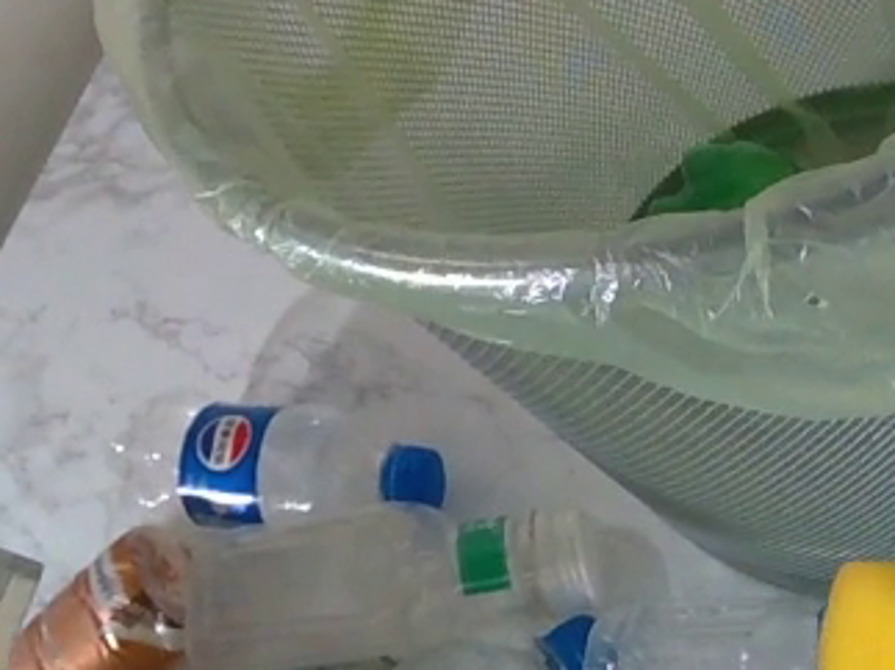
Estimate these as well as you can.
Left/right offset of the bottle near (x=245, y=463) with respect to the end effector?
1) 4.5 centimetres left 2) 4.5 centimetres right

1

Along the gripper's pointing direction, how far is the fingertip plane from the bottle near (x=245, y=463)?
1) 15.5 centimetres 2) 31.2 centimetres 3) 7.7 centimetres

2

